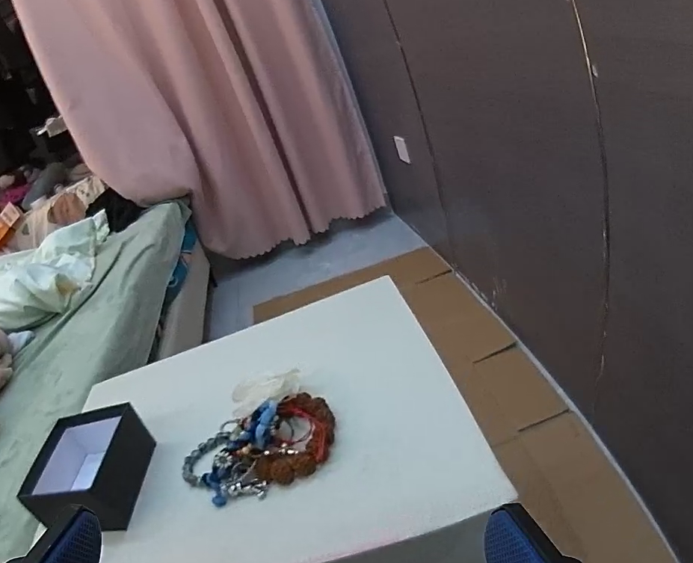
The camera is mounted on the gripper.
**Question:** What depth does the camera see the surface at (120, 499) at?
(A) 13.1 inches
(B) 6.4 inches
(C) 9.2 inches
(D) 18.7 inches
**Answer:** A

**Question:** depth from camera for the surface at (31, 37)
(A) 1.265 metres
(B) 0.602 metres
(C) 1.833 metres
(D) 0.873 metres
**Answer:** A

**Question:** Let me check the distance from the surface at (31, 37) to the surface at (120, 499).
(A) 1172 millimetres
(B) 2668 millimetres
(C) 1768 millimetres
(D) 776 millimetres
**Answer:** C

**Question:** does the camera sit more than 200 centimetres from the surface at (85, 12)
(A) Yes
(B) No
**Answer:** B

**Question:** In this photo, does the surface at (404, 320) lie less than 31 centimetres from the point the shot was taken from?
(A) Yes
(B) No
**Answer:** B

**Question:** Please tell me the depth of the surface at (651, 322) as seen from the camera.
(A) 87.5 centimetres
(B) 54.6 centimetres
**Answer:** B

